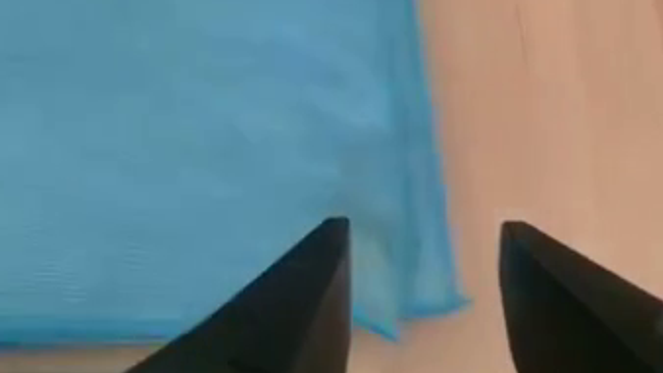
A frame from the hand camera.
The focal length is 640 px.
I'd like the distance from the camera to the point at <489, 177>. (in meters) 0.233 meters from the camera.
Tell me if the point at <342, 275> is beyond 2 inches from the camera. yes
